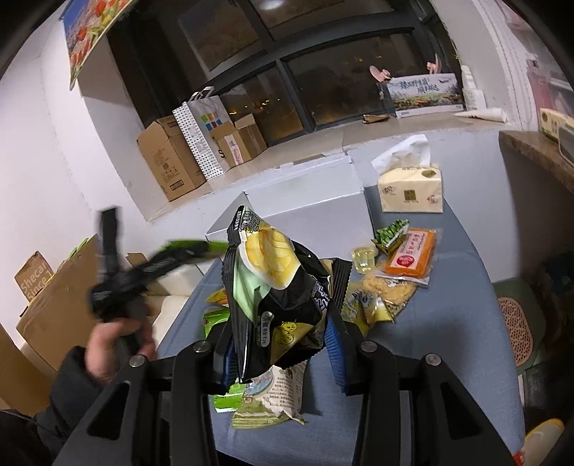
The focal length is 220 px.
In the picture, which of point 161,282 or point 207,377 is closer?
point 207,377

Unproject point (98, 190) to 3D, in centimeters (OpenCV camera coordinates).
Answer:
(-103.1, -32.3, 87.6)

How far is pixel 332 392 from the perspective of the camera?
0.201m

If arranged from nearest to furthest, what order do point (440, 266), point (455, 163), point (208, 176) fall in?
point (440, 266)
point (455, 163)
point (208, 176)

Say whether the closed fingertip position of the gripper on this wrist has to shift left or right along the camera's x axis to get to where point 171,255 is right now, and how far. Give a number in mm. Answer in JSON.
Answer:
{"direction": "left", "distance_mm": 115}

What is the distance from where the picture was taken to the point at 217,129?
85.7 cm

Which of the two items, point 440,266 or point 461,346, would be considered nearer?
point 461,346

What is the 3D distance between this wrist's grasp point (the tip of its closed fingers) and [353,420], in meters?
0.159

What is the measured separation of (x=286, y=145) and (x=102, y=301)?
910mm

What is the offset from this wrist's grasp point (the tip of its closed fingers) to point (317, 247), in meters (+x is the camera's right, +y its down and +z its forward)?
(0.054, -0.037, 0.225)

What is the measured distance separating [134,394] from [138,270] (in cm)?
16.8

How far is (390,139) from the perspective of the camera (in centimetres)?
44.7

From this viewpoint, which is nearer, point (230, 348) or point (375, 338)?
point (230, 348)

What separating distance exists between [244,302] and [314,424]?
0.190m

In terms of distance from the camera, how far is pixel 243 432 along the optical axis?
0.622 ft

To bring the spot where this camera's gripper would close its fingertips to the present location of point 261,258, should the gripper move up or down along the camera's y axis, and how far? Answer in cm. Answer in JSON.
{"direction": "up", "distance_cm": 3.1}

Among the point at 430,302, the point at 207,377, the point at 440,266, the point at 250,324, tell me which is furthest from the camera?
the point at 440,266

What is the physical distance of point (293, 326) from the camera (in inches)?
3.88

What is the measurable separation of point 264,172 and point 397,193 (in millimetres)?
373

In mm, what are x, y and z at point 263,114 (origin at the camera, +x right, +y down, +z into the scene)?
(-104, -699, 1001)

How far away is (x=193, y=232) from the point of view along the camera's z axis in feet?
2.780

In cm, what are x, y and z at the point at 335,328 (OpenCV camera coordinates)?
(2.2, 3.5, 8.9)

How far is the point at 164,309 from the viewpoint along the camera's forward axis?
0.935 metres

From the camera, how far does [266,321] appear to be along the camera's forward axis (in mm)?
94

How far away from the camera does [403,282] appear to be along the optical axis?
253mm

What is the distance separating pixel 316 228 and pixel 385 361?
27.7 centimetres

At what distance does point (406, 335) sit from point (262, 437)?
20.5cm
